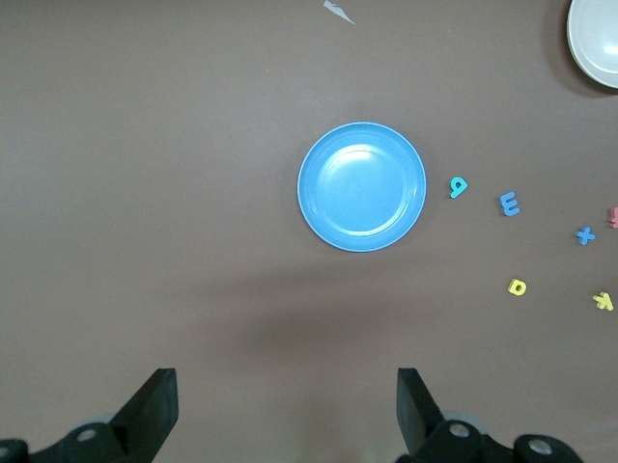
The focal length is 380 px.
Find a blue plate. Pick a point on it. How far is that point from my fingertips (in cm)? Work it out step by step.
Where the fingertips would meet: pixel (288, 377), depth ≈ 16.4 cm
Blue plate: pixel (361, 177), depth ≈ 58.5 cm
Ahead = object depth - fingertip depth = 58.5 - 16.4 = 42.1 cm
Right of the fingertips ≈ 8.8 cm
Down from the fingertips ≈ -15.3 cm
Total distance = √(ahead² + right² + down²) = √(42.1² + 8.8² + (-15.3)²) = 45.7 cm
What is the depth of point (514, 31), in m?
0.564
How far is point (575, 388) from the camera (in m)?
0.652
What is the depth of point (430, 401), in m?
0.122
